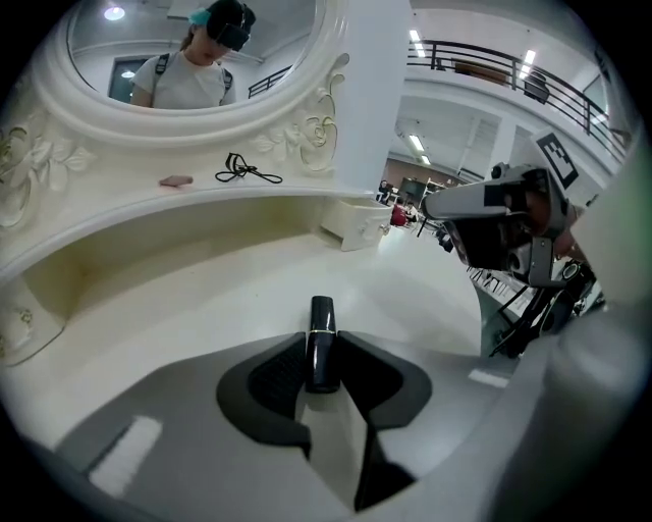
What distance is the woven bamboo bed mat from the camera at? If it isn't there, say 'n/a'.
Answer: n/a
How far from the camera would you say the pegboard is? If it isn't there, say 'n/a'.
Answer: n/a
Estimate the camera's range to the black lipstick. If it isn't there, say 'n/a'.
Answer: Around 11cm.
